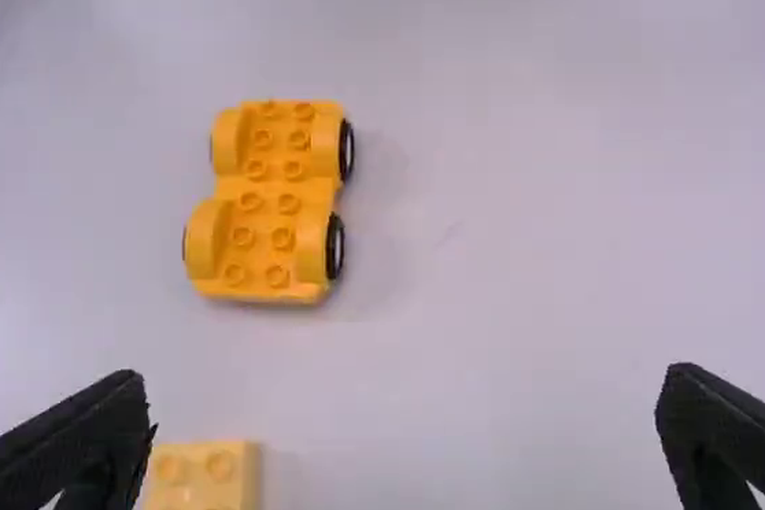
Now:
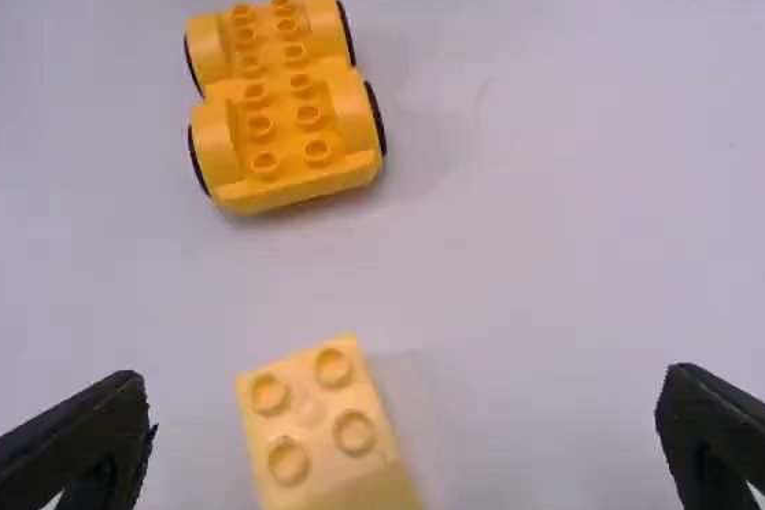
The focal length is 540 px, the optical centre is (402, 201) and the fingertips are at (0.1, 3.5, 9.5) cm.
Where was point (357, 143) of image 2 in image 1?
[305, 275]
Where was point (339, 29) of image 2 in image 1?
[334, 153]
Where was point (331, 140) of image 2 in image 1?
[287, 268]
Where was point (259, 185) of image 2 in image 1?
[227, 288]
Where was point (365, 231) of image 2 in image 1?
[304, 338]
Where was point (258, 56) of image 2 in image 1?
[263, 163]
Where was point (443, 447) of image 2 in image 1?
out of view
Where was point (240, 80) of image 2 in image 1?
[246, 180]
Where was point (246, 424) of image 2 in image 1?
[150, 487]
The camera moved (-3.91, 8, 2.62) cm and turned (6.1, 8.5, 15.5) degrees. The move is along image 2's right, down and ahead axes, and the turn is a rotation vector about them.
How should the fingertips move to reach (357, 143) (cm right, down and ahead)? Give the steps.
Match in image 1: (305, 275)
Lens distortion: small
Corrected for the turn = (305, 275) rotated by (-6.1, -8.5, -15.5) degrees = (250, 374)
Parallax in y = 374 − 143 = 231 px
Pixels from centre = 374 − 201 = 173 px
Depth = (focal length × move down − pixels from centre × move ahead) / parallax = (540 × 8 − 173 × 2.62) / 231 = (4320 − 453.26) / 231 = 3866.74 / 231 = 16.7 cm
Right of the camera = (x − centre x) × depth / focal length = (357 − 402) × 16.7 / 540 = -1.4 cm
Down from the camera = (y − centre y) × depth / focal length = (143 − 201) × 16.7 / 540 = -1.8 cm
From the fingertips = (right, down, depth) − fingertips = (-1.4, -1.8, 16.7) − (0.1, 3.5, 9.5) = (-1.5, -5.3, 7.2) cm
Would the fingertips close on that exact spot? no
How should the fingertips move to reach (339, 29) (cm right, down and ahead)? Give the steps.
Match in image 1: (334, 153)
Lens distortion: small
Corrected for the turn = (334, 153) rotated by (-6.1, -8.5, -15.5) degrees = (249, 241)
Parallax in y = 241 − 29 = 212 px
Pixels from centre = 241 − 201 = 40 px
Depth = (focal length × move down − pixels from centre × move ahead) / parallax = (540 × 8 − 40 × 2.62) / 212 = (4320 − 104.8) / 212 = 4215.2 / 212 = 19.9 cm
Right of the camera = (x − centre x) × depth / focal length = (339 − 402) × 19.9 / 540 = -2.3 cm
Down from the camera = (y − centre y) × depth / focal length = (29 − 201) × 19.9 / 540 = -6.3 cm
From the fingertips = (right, down, depth) − fingertips = (-2.3, -6.3, 19.9) − (0.1, 3.5, 9.5) = (-2.4, -9.8, 10.4) cm
Would the fingertips close on that exact spot? no
